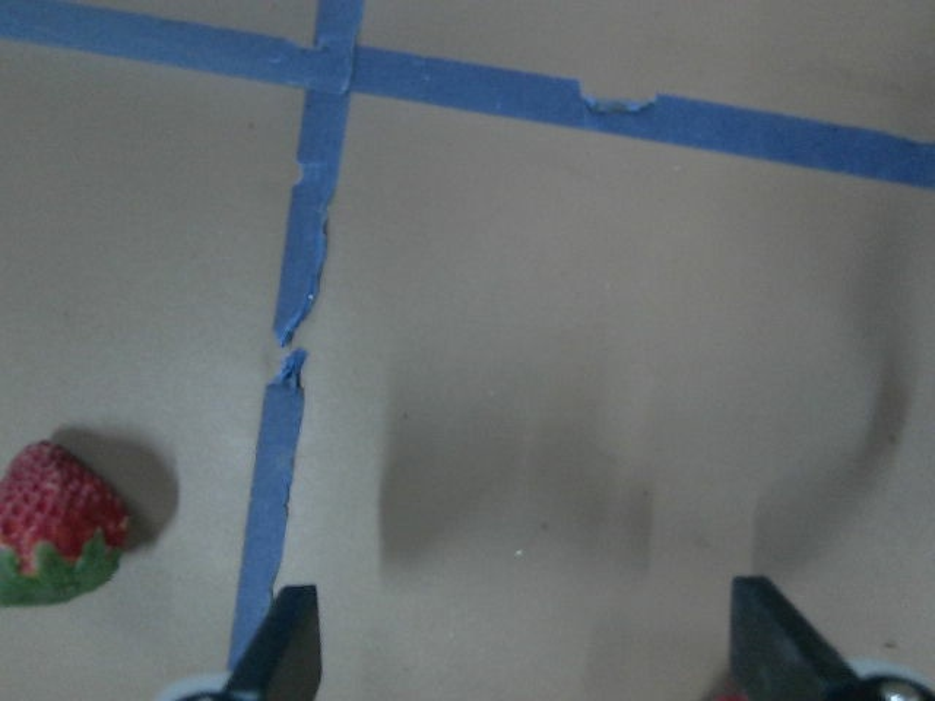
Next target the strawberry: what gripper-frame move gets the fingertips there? Left by 10.1 cm, up by 2.2 cm, back by 1.1 cm.
